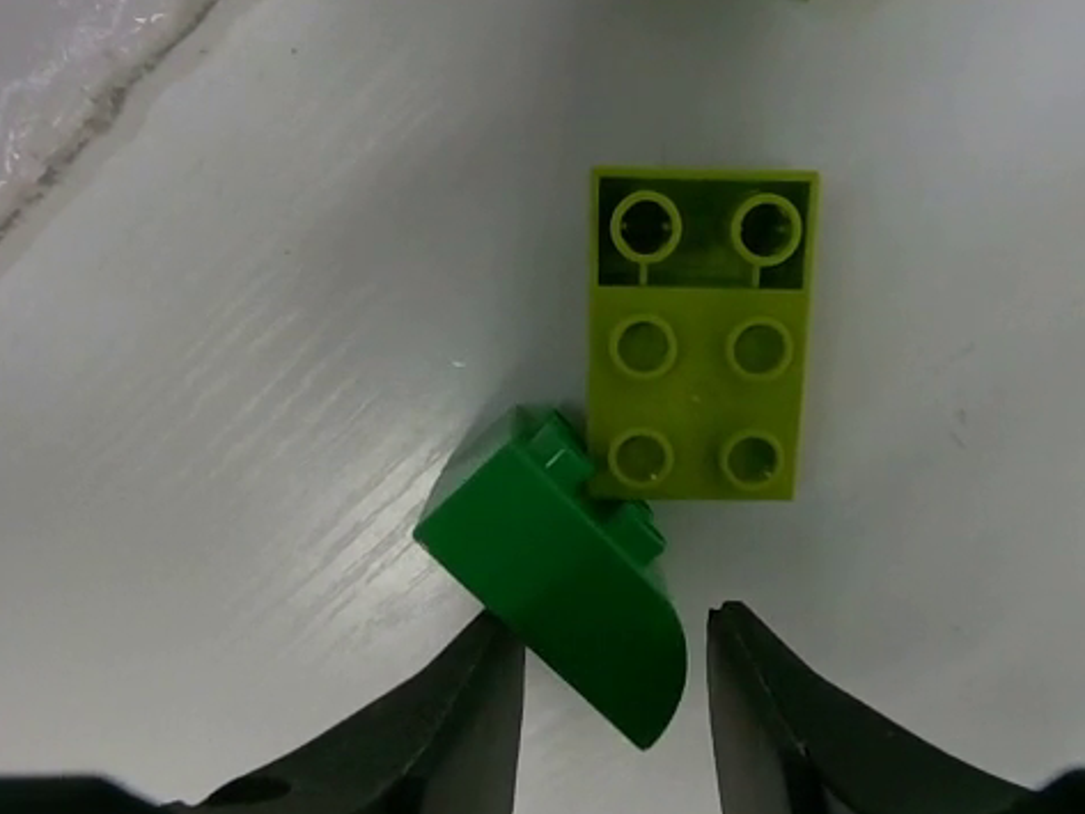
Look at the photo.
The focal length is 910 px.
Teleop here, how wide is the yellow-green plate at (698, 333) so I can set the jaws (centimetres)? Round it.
roughly 3 centimetres
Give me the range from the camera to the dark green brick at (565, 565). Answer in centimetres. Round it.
Looks like 12 centimetres.
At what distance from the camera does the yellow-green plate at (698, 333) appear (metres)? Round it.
Close to 0.12 metres.
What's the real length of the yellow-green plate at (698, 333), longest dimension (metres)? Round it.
It comes to about 0.05 metres.
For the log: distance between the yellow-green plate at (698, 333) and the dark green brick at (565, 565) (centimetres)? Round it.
Roughly 4 centimetres.
